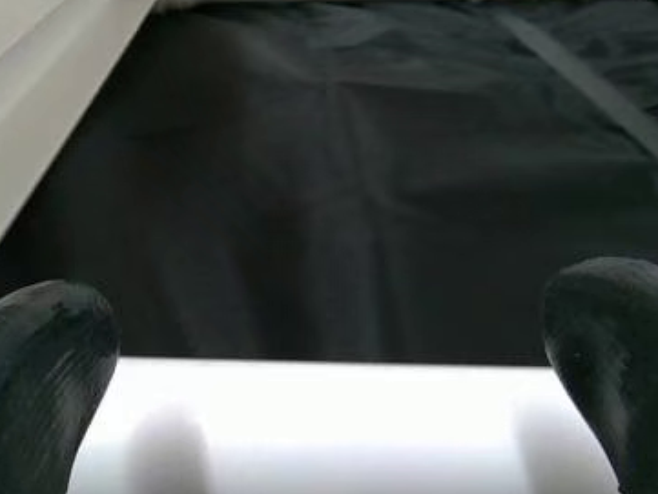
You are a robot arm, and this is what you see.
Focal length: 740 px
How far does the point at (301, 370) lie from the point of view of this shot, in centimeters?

15.6 cm

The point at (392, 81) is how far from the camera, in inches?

15.2 in

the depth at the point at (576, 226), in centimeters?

27.0 cm

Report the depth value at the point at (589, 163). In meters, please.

0.319 m

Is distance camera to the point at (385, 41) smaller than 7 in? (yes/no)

No

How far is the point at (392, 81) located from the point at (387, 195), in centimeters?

12.0 cm

